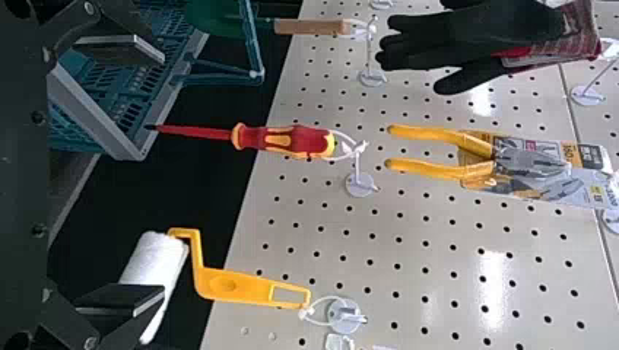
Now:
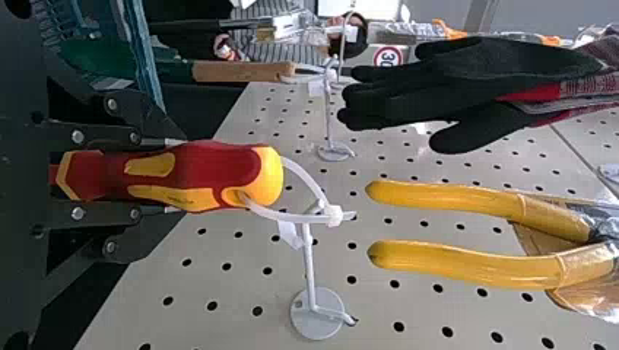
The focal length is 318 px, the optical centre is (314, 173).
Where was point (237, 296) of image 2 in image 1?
[317, 175]
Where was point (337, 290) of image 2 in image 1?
[370, 174]
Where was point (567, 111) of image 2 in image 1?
[532, 65]
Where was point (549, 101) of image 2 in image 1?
[522, 56]
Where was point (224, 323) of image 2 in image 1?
[312, 188]
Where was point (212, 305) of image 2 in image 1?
[305, 179]
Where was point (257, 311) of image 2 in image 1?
[328, 183]
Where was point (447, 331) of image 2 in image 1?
[426, 195]
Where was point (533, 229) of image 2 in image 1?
[467, 151]
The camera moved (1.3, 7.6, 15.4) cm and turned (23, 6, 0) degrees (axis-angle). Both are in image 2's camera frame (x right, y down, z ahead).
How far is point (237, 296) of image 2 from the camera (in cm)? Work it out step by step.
In image 1: (317, 175)
Lens distortion: small
Without the rotation = (317, 175) rotated by (-23, -6, 0) degrees = (282, 311)
Disparity in x = 282 - 237 = 45 px
Pixels from centre = 282 - 314 = -32 px
Depth = (focal length · move right - pixels from centre · move ahead) / disparity = (318 · 1.3 - (-32) · 15.4) / 45 = (413.4 - (-492.8)) / 45 = 906.2 / 45 = 20.1 cm
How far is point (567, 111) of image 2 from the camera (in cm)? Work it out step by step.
In image 1: (532, 65)
Lens distortion: small
Without the rotation = (532, 65) rotated by (-23, -6, 0) degrees = (477, 199)
Disparity in x = 477 - 567 = -90 px
Pixels from centre = 477 - 314 = 163 px
Depth = (focal length · move right - pixels from centre · move ahead) / disparity = (318 · 1.3 - 163 · 15.4) / (-90) = (413.4 - 2510.2) / (-90) = -2096.8 / (-90) = 23.3 cm
